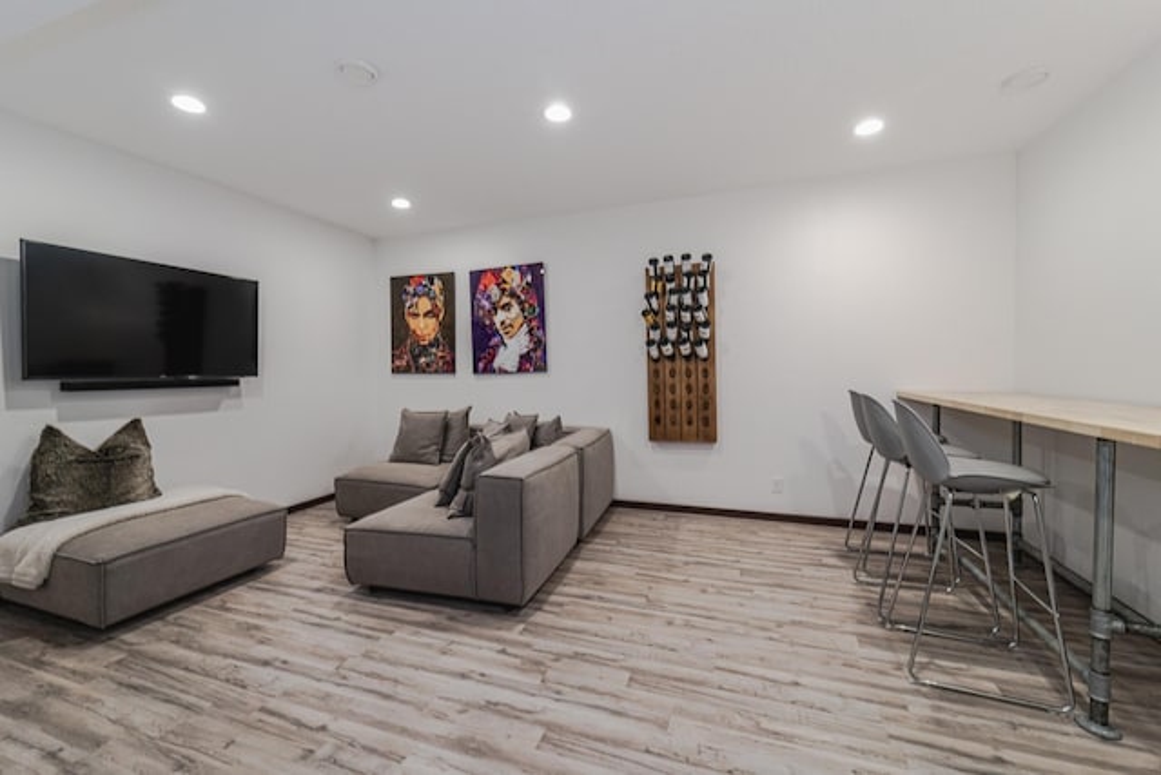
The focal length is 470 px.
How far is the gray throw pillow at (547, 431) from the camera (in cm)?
346.3
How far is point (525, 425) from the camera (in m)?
3.671
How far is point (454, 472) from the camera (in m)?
2.685
